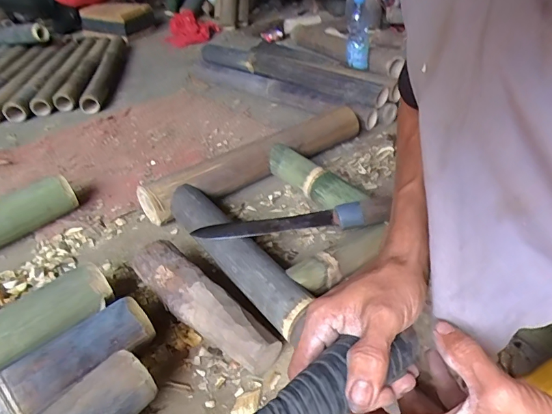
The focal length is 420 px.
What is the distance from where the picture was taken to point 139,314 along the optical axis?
518mm

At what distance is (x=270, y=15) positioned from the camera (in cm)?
189.3

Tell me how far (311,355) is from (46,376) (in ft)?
1.073

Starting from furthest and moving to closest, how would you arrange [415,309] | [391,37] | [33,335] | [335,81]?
[391,37], [335,81], [33,335], [415,309]

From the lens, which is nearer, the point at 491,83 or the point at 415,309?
the point at 491,83

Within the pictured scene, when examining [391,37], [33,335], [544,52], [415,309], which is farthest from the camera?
[391,37]

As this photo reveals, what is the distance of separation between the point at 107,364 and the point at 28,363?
95 millimetres

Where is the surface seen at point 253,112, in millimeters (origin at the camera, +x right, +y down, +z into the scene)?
(-58, -246, 1097)

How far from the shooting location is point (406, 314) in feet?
0.873

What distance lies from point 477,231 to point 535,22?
0.125 meters

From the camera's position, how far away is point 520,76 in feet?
0.558

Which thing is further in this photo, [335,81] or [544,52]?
[335,81]

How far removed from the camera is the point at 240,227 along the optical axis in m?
0.625

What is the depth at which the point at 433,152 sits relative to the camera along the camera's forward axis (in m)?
0.210

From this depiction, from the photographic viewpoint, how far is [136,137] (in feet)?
3.381

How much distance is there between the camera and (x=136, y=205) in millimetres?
815

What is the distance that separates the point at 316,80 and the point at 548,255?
2.864ft

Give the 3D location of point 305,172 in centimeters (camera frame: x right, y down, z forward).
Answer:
(5.3, -6.2, 75.2)

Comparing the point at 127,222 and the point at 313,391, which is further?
the point at 127,222

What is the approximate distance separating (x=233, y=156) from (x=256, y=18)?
125.2 centimetres

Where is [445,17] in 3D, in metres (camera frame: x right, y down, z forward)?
(0.070, -0.079, 0.175)

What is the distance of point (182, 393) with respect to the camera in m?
0.501

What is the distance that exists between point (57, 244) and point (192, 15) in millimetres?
1377
